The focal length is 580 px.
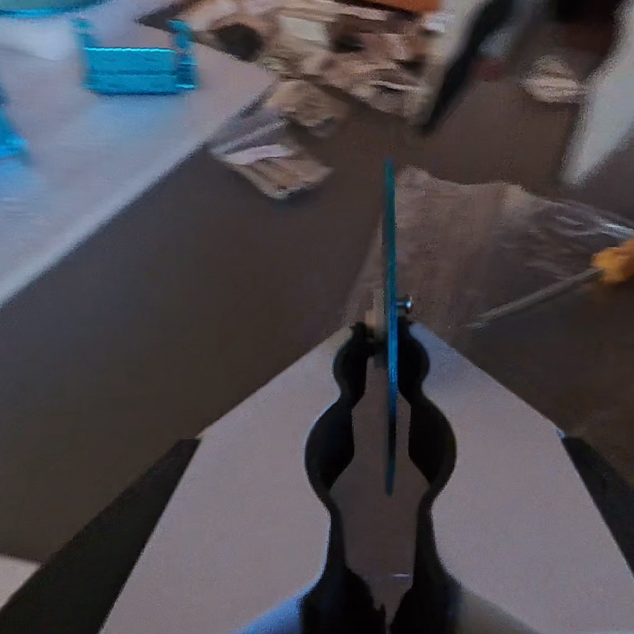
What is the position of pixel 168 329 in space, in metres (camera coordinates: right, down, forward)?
(-0.056, 0.008, 0.243)

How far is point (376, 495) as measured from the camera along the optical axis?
192 mm

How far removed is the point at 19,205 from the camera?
287mm

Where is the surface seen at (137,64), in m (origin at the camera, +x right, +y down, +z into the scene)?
(-0.088, -0.128, 0.335)

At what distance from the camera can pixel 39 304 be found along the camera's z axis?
0.252 meters

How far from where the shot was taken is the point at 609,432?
206 millimetres

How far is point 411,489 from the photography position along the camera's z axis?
193 mm

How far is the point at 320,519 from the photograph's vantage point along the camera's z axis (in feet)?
0.256

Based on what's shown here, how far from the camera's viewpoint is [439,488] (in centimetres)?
8.4

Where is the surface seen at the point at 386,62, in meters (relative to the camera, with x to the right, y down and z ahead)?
(0.049, -0.157, 0.383)

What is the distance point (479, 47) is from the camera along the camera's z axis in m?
0.207

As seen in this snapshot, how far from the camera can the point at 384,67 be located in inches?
14.87
